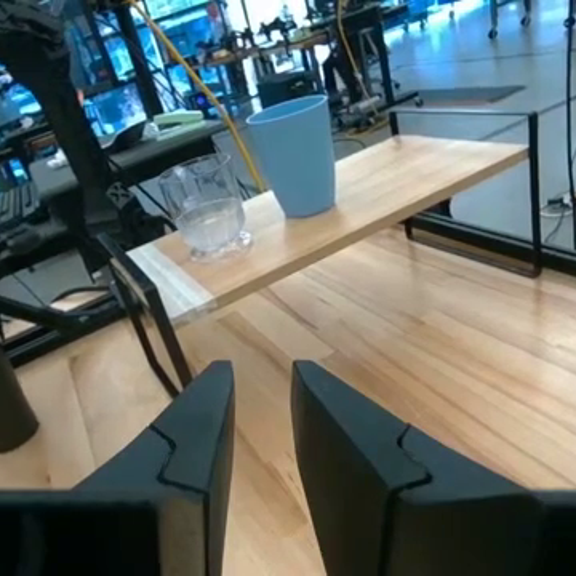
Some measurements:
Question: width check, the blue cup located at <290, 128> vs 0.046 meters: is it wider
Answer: Yes

